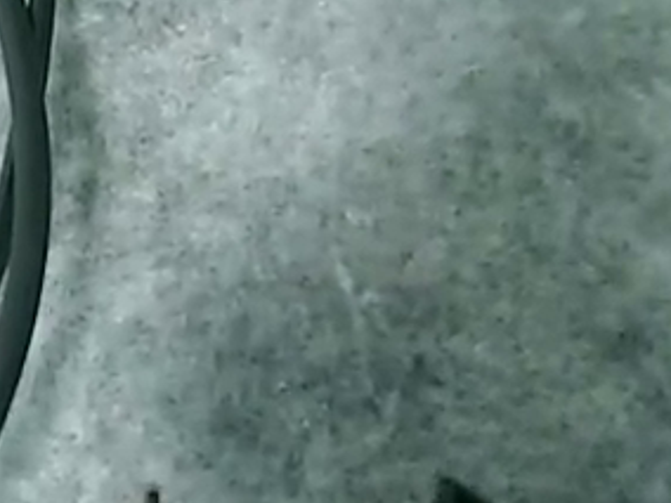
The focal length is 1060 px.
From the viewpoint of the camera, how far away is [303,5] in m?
0.164

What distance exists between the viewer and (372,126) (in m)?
0.158

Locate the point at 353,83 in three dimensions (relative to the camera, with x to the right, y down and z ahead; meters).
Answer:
(0.003, -0.025, 0.160)

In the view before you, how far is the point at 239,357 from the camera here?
15.5cm

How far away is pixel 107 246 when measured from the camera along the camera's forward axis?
16.2cm

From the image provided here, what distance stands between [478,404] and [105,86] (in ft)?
0.248

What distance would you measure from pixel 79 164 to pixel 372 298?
51 millimetres

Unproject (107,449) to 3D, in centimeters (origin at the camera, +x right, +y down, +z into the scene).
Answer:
(-3.4, 3.0, 15.6)

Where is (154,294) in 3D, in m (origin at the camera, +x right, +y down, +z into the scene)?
(-0.027, 0.006, 0.160)

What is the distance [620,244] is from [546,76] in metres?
0.026

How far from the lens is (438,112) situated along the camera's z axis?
15.7 cm

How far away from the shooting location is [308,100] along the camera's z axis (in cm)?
16.1

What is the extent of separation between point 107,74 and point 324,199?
0.133ft

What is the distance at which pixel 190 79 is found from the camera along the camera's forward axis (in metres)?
0.165

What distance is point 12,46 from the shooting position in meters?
0.151

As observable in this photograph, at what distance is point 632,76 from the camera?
0.153 metres

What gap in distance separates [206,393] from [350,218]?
1.31 inches

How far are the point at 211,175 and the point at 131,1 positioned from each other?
3.1 cm
